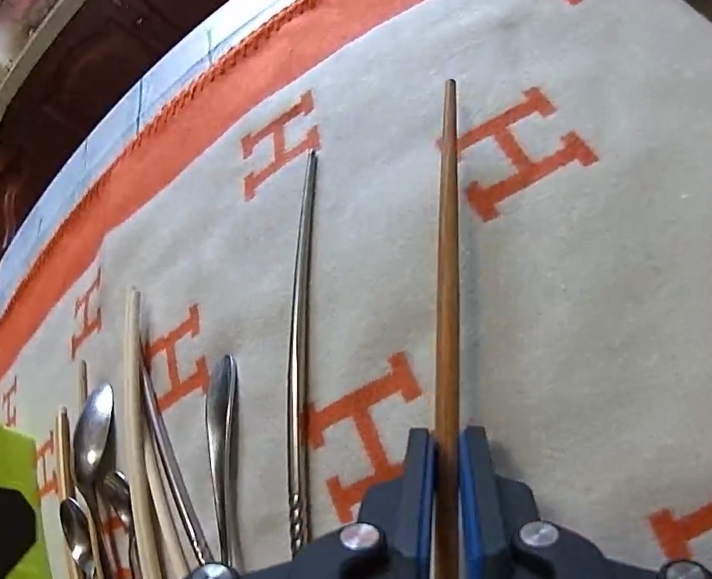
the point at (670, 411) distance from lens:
10.4cm
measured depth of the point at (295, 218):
20.4cm
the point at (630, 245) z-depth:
12.6cm
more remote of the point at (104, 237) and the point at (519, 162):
the point at (104, 237)
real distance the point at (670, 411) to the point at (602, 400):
2.0cm
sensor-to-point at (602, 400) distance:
11.6cm
